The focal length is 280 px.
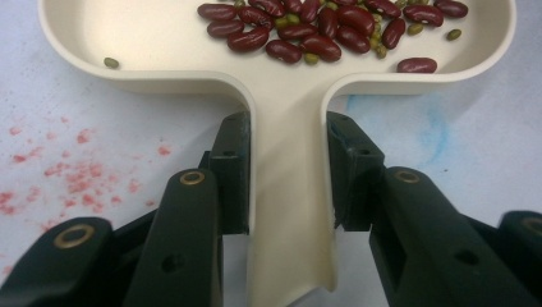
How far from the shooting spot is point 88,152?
4.33 inches

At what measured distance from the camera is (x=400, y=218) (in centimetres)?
5.4

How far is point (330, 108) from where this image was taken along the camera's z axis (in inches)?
4.28

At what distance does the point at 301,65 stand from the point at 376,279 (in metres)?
0.09

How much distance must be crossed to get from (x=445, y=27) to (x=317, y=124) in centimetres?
7.3

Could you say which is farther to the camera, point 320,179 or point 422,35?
point 422,35

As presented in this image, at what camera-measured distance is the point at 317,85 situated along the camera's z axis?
0.11 meters

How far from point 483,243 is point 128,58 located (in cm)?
12.0

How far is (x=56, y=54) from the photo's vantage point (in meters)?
0.12

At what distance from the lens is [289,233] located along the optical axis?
0.09 metres

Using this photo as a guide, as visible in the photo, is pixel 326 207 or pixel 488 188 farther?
pixel 488 188

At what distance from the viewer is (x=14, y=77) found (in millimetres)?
113

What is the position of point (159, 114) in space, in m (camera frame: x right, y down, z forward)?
(-0.046, -0.016, 0.114)

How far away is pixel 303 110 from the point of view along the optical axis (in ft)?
0.34

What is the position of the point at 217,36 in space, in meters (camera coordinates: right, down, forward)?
(-0.021, -0.046, 0.108)

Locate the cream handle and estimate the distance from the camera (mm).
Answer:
(290, 211), 95 mm

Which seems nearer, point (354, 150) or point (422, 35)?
point (354, 150)

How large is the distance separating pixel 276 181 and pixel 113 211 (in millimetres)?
65
